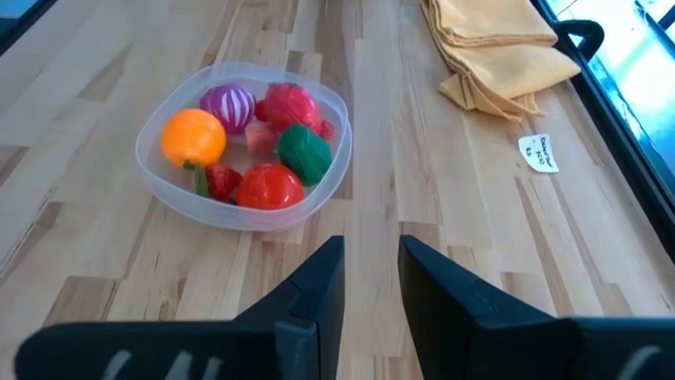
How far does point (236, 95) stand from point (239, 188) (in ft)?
0.311

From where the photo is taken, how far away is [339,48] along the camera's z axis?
0.467 m

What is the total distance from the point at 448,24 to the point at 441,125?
7.98 inches

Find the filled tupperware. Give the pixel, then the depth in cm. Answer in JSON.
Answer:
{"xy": [159, 184], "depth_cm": 27.9}

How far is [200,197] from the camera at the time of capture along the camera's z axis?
26.9 cm

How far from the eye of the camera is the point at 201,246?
0.284 m

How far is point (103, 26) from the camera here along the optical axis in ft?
1.399

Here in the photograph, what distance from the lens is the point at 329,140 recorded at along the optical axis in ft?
1.190

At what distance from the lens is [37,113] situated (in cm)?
33.8

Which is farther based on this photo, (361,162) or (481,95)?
(481,95)

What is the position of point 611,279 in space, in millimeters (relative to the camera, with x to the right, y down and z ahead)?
(251, 81, 317)

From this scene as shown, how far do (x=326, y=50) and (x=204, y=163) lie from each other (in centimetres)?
25.5

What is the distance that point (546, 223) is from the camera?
13.52 inches

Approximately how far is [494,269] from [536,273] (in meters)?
0.041

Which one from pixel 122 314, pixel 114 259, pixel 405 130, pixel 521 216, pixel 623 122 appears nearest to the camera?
pixel 122 314

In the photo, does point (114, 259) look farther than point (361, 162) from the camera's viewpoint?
No

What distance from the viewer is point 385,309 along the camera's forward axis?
275 millimetres

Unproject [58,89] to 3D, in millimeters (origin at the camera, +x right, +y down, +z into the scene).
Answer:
(-302, -110, 360)
